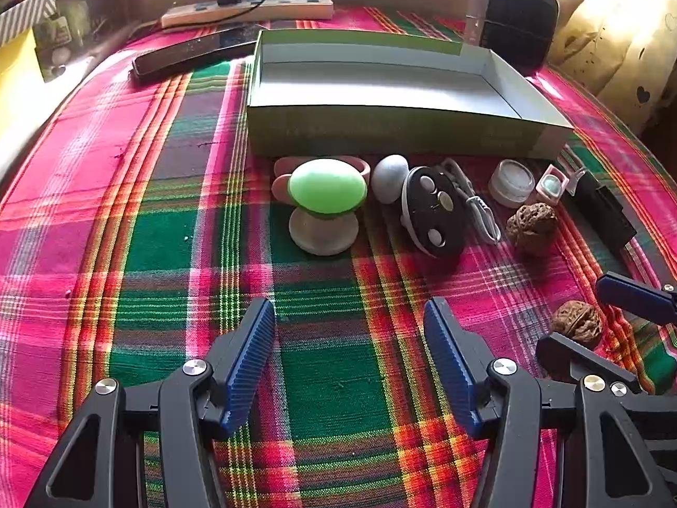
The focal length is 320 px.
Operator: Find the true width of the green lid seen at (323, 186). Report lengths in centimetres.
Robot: About 3.3 centimetres, judging by the image.
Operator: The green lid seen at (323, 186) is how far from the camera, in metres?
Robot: Approximately 0.133 metres.
